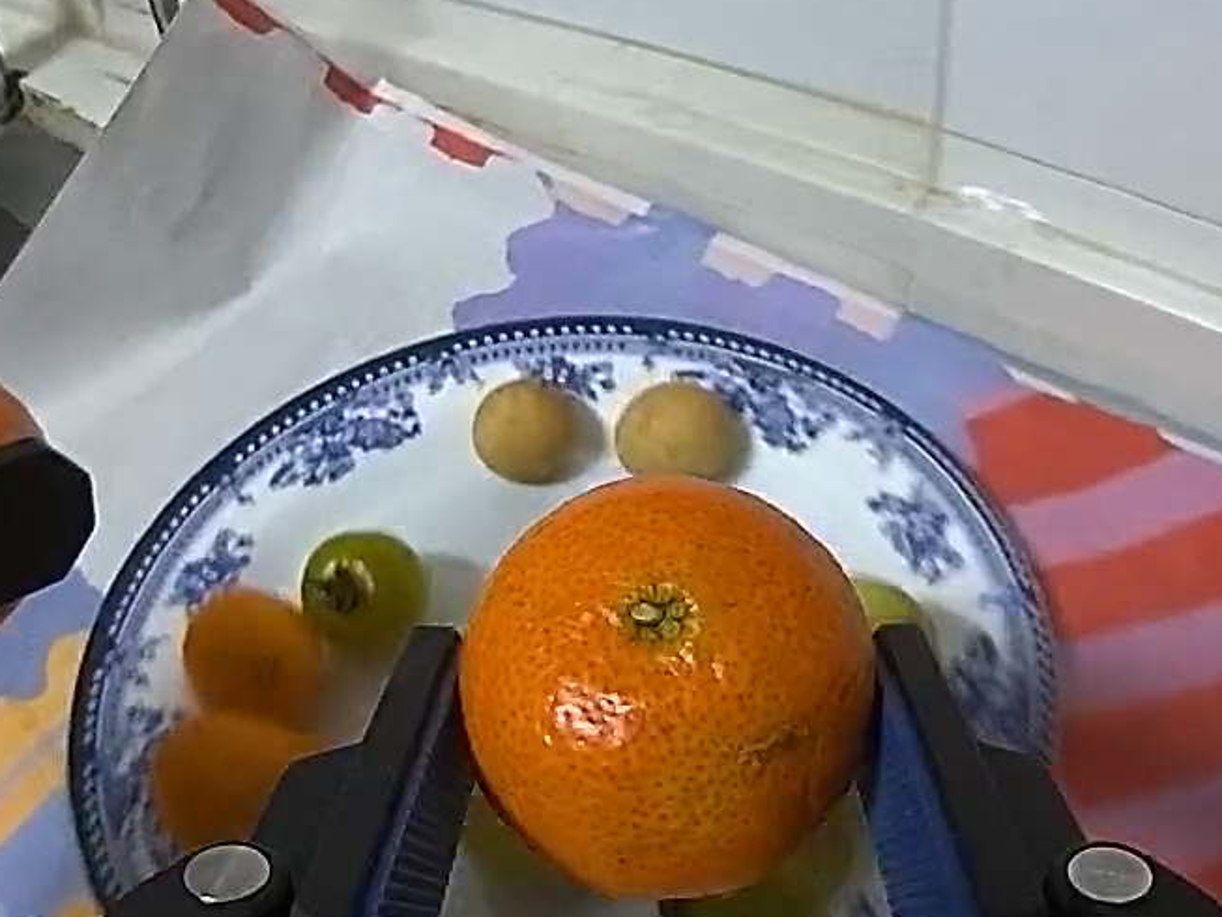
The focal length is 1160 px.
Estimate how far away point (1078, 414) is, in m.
0.29
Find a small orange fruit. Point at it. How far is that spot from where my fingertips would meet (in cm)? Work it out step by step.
Where the fingertips would meet: at (674, 664), depth ≈ 12.9 cm
Small orange fruit: at (663, 650), depth ≈ 9.8 cm
Forward = object depth - fingertip depth = 9.8 - 12.9 = -3.1 cm
Right of the fingertips ≈ -0.1 cm
Down from the fingertips ≈ -1.0 cm
Total distance = sqrt(forward^2 + right^2 + down^2) = sqrt((-3.1)^2 + (-0.1)^2 + (-1.0)^2) = 3.3 cm
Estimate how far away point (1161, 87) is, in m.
0.25
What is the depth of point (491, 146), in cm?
37.0
